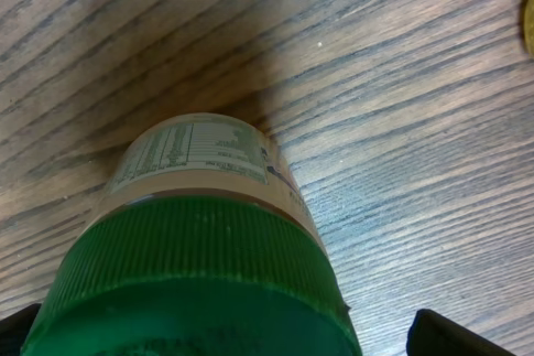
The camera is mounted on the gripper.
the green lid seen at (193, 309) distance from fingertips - 3 centimetres.
